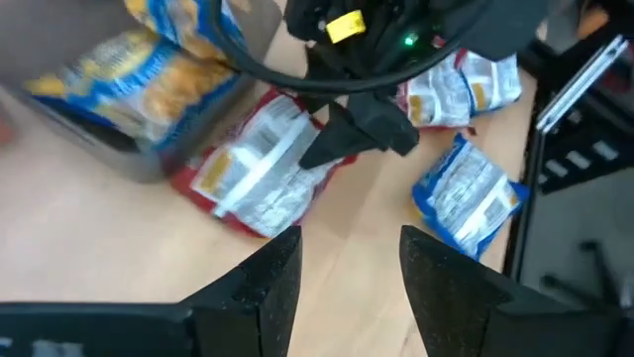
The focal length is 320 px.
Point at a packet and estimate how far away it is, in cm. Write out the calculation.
Location: (468, 197)
Opposite edges: (431, 170), (500, 227)
Apparent size = √((500 − 431)² + (227 − 170)²) = 89 px
Actual size ≈ 9.4 cm
Depth = focal length × actual size ÷ apparent size = 320 × 9.4 ÷ 89 = 33.8 cm
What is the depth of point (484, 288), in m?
0.064
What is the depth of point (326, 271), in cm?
30.5
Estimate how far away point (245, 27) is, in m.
0.310
